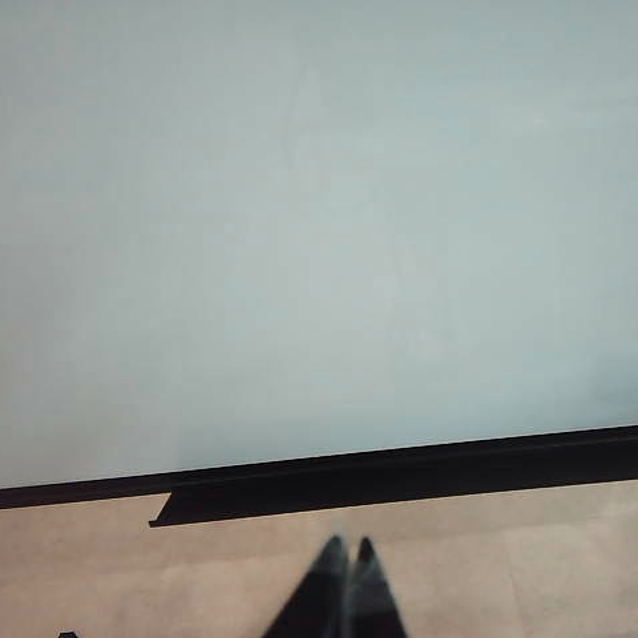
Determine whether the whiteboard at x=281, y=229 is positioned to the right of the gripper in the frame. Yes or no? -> no
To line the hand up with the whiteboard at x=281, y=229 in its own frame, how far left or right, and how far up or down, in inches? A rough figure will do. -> left: 4 inches, then down: 4 inches
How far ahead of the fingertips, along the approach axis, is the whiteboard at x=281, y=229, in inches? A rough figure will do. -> ~15 inches
